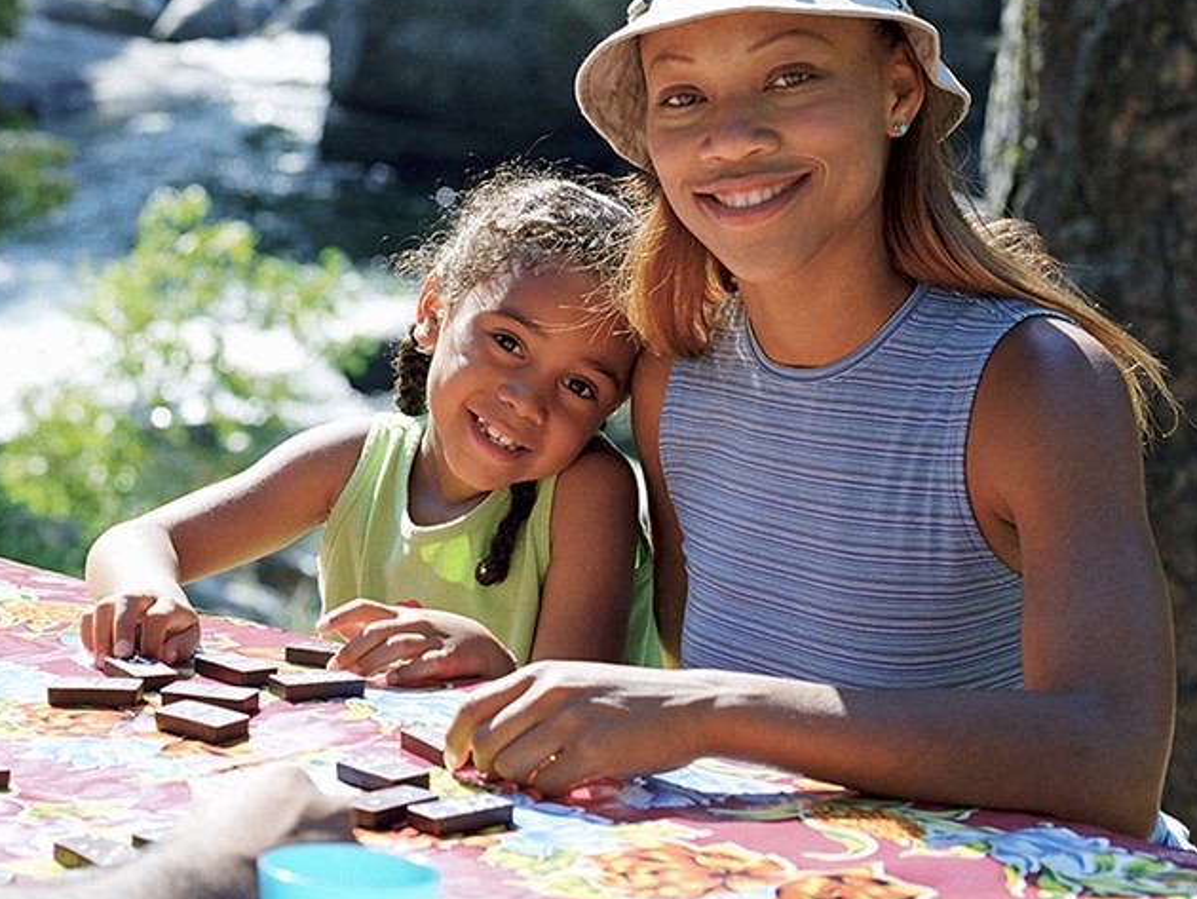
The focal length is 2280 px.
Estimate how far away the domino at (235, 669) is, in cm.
234.0
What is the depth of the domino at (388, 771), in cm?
198.0
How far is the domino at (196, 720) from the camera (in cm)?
212.5
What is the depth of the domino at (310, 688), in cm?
230.7
